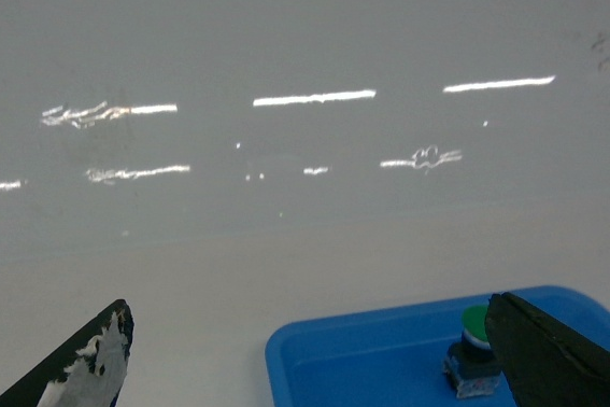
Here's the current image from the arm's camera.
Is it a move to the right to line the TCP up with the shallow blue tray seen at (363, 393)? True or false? True.
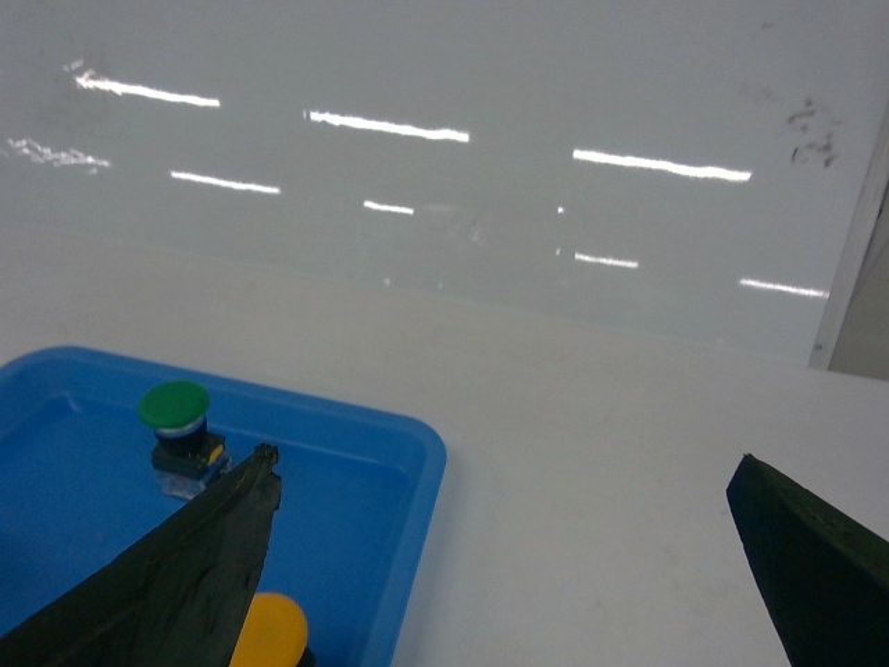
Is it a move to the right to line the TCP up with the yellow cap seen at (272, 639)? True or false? False.
